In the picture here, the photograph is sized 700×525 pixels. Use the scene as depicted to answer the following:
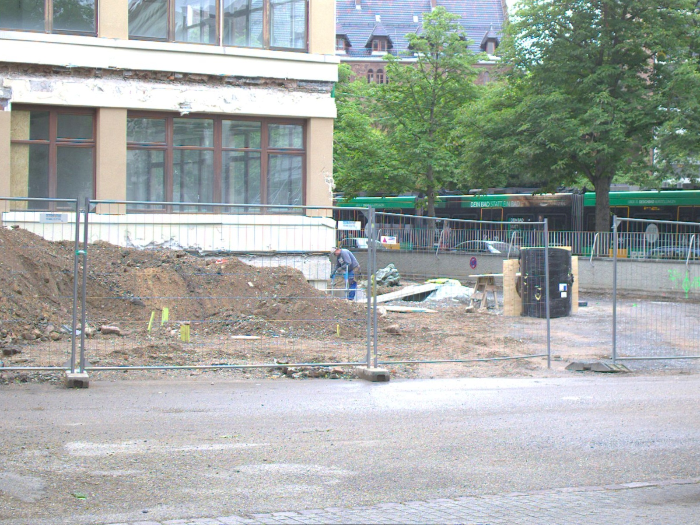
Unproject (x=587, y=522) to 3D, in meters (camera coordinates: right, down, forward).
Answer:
(1.36, 1.47, 8.58)

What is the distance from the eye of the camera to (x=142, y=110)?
36891 millimetres

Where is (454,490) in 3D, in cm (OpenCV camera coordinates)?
(68, 147, 972)

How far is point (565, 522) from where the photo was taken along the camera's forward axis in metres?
8.58

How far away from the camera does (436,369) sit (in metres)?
19.0

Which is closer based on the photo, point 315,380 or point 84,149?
point 315,380

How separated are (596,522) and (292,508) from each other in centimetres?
180

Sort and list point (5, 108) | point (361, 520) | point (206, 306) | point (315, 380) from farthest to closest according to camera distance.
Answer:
point (5, 108) > point (206, 306) > point (315, 380) > point (361, 520)

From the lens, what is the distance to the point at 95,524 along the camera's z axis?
8247 mm

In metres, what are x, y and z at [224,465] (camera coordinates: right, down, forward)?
(-0.89, 1.42, 10.59)

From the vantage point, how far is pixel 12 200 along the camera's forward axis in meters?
35.1

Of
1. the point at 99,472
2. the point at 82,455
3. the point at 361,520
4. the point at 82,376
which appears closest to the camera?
the point at 361,520

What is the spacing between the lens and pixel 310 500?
9242mm

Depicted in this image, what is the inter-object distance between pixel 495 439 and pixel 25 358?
7.71 meters

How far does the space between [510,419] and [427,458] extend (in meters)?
2.79

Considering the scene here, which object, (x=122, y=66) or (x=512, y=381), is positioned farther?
(x=122, y=66)

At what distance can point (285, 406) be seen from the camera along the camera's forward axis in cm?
1463

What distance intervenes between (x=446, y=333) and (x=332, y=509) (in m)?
16.9

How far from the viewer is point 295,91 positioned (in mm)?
38844

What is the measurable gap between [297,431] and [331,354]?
7615 mm

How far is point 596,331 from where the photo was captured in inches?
1091

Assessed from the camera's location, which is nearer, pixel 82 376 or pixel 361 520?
pixel 361 520

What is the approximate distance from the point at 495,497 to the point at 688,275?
32836 mm
